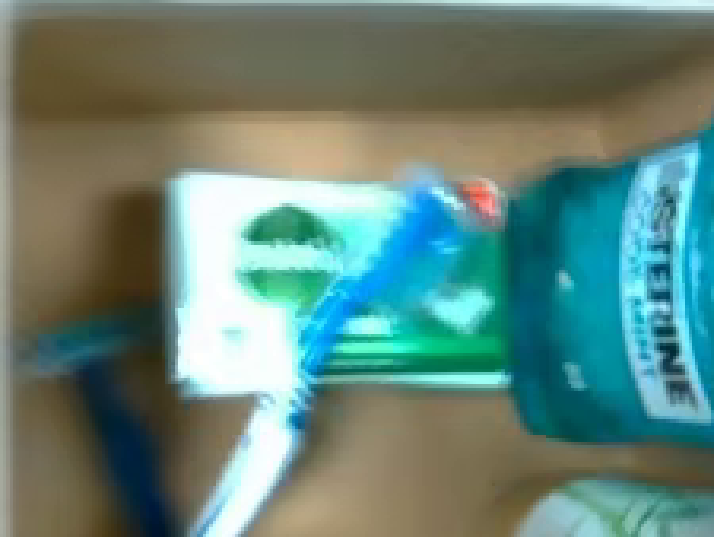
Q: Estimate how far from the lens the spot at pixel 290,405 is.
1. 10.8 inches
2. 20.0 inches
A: 1
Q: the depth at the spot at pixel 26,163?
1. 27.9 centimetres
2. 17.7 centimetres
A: 1
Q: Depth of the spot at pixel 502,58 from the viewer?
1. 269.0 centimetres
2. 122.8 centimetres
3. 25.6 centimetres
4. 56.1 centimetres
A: 3
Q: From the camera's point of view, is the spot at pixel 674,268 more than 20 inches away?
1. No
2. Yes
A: 1
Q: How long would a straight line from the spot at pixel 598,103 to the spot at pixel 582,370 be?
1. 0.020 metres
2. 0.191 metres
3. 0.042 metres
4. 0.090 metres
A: 4
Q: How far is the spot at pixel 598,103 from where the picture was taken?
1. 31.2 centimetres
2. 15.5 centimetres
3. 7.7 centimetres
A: 1
